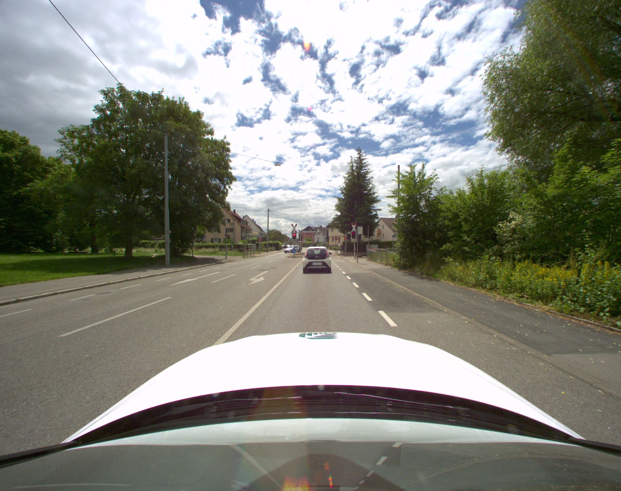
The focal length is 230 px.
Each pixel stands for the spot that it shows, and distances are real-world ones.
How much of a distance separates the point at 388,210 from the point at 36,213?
38240mm

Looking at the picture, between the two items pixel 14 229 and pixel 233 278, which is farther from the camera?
pixel 14 229

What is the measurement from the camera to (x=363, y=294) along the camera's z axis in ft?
23.1

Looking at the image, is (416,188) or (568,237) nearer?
(568,237)

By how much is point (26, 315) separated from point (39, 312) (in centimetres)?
26

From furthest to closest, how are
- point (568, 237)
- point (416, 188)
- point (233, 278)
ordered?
point (416, 188) → point (233, 278) → point (568, 237)

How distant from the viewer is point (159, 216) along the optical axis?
748 inches

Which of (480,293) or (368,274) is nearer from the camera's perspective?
(480,293)

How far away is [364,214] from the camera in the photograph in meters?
39.0

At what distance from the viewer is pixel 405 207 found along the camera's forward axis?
12.3 metres

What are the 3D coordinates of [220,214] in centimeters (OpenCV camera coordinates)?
(-968, -297, 2372)

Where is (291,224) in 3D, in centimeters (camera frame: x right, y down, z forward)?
(-303, -259, 3061)

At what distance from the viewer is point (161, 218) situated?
18989 millimetres

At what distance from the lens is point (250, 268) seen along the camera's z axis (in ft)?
54.0

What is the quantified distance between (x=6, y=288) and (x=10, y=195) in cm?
2826

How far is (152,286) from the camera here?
9.48 m

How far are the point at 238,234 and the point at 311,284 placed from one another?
2485 inches

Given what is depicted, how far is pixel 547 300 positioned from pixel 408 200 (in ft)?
24.7

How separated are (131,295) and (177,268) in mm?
9369

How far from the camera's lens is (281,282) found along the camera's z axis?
9.75 meters

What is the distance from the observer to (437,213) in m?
12.4

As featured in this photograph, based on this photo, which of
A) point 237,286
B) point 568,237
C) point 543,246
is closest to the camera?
point 568,237

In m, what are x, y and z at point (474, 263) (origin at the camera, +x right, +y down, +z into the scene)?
(5.56, 0.67, 8.10)
